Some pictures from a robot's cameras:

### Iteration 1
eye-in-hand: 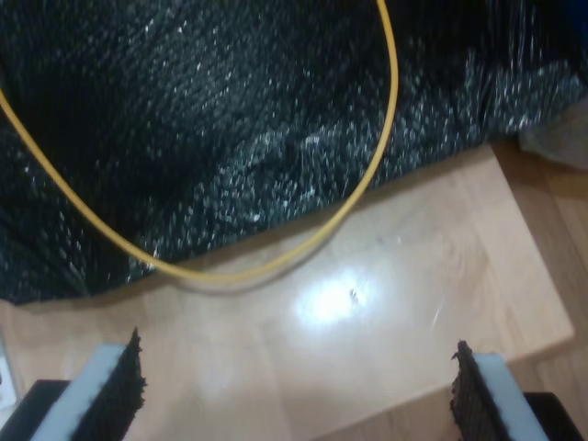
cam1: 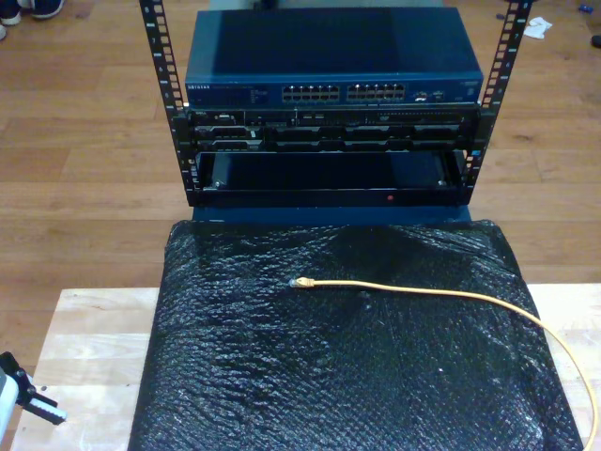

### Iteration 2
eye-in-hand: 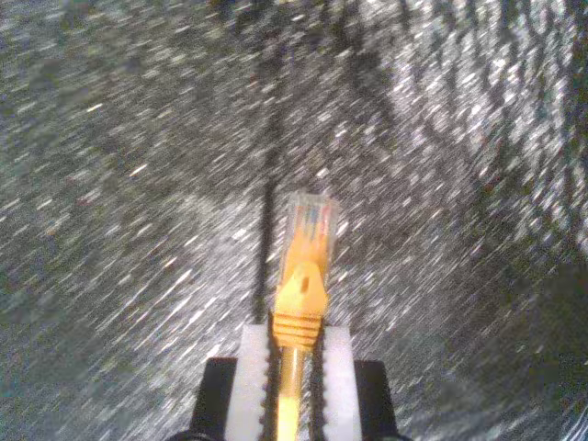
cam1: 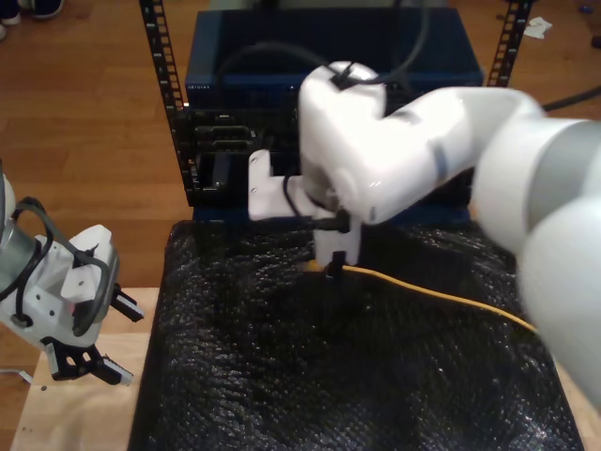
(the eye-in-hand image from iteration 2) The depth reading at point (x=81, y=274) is 24 centimetres.
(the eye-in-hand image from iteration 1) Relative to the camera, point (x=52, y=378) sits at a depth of 49 centimetres.
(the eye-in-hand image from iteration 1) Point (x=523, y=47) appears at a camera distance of 49 centimetres.
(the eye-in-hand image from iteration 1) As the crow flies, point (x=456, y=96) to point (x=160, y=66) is 25 centimetres.
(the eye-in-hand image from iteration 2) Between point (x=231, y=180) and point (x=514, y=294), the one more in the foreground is point (x=231, y=180).
